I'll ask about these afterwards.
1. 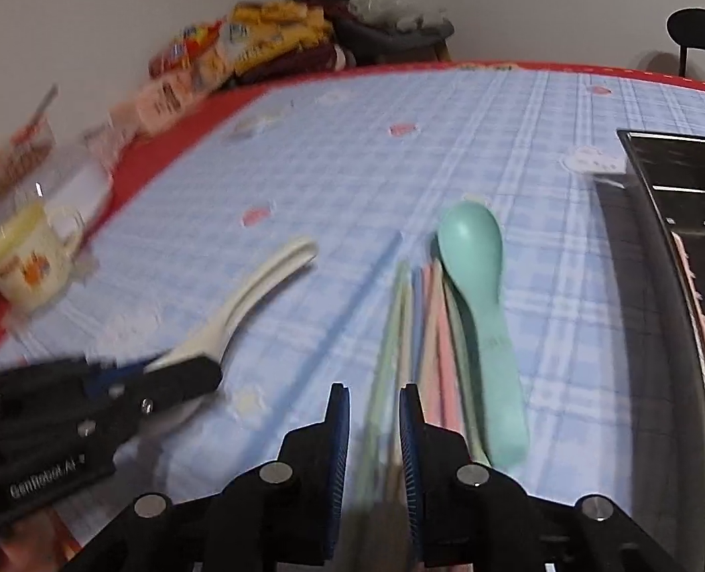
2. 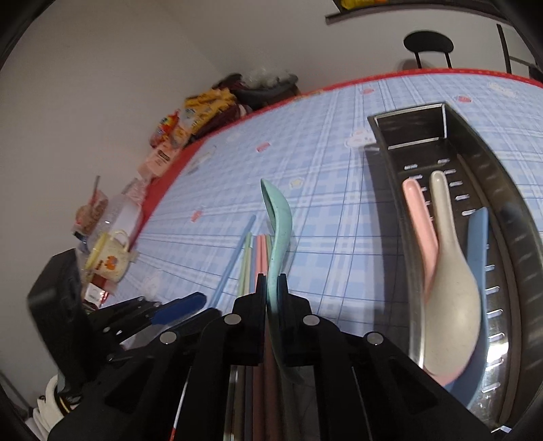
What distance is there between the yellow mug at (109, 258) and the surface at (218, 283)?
30.7 cm
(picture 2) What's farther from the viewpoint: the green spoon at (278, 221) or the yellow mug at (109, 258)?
the yellow mug
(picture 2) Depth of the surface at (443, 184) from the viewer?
12.3 cm
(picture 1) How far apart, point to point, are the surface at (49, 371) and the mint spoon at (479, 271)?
22.1 cm
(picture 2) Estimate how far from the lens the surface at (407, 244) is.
9.1 cm
